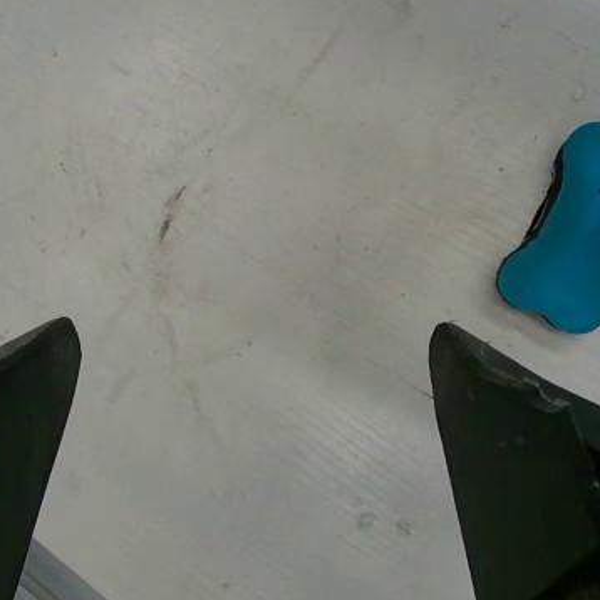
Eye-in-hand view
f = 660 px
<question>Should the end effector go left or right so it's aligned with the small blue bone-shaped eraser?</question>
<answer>Right, I think.</answer>
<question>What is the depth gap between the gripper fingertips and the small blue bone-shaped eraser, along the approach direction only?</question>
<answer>Estimated 7.2 centimetres.</answer>
